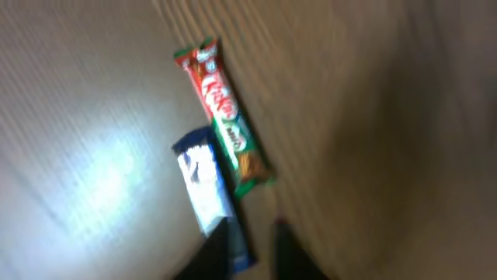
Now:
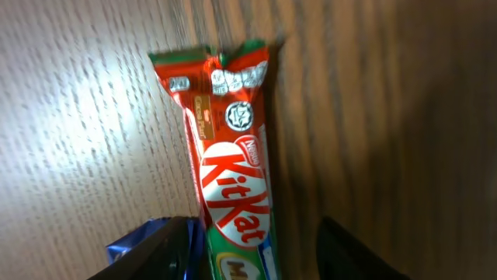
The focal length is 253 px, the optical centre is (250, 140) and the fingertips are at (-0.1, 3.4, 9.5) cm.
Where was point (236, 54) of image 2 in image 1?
[203, 44]
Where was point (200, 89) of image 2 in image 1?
[194, 61]
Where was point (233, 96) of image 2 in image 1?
[206, 60]
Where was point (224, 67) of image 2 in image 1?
[200, 51]
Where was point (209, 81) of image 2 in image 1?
[196, 58]
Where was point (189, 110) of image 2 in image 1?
[191, 70]
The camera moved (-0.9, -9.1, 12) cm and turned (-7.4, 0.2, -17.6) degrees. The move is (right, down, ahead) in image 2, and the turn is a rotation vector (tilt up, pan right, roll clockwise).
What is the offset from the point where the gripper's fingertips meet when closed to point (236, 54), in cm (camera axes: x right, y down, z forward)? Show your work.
Same point in image 1: (203, 44)
Lens distortion: small
Without the rotation = (203, 44) rotated by (7.4, -0.2, 17.6) degrees = (238, -6)
Parallax in y = -6 - 54 = -60 px
Pixels from centre = -6 - 140 = -146 px
Depth = (focal length × move down - pixels from centre × move ahead) / parallax = (253 × (-9.1) - (-146) × 12) / (-60) = (-2302.3 - (-1752)) / (-60) = -550.3 / (-60) = 9.2 cm
Right of the camera = (x - centre x) × depth / focal length = (236 - 250) × 9.2 / 253 = -0.5 cm
Down from the camera = (y - centre y) × depth / focal length = (54 - 140) × 9.2 / 253 = -3.1 cm
From the fingertips = (right, down, depth) - fingertips = (-0.5, -3.1, 9.2) - (-0.1, 3.4, 9.5) = (-0.4, -6.5, -0.3) cm
If I closed now, would that point be between the fingertips? no
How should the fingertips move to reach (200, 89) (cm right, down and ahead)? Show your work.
Same point in image 1: (194, 61)
Lens distortion: small
Without the rotation = (194, 61) rotated by (7.4, -0.2, 17.6) degrees = (223, 9)
Parallax in y = 9 - 89 = -80 px
Pixels from centre = 9 - 140 = -131 px
Depth = (focal length × move down - pixels from centre × move ahead) / parallax = (253 × (-9.1) - (-131) × 12) / (-80) = (-2302.3 - (-1572)) / (-80) = -730.3 / (-80) = 9.1 cm
Right of the camera = (x - centre x) × depth / focal length = (200 - 250) × 9.1 / 253 = -1.8 cm
Down from the camera = (y - centre y) × depth / focal length = (89 - 140) × 9.1 / 253 = -1.8 cm
From the fingertips = (right, down, depth) - fingertips = (-1.8, -1.8, 9.1) - (-0.1, 3.4, 9.5) = (-1.7, -5.2, -0.4) cm
If I closed now, would that point be between the fingertips? no
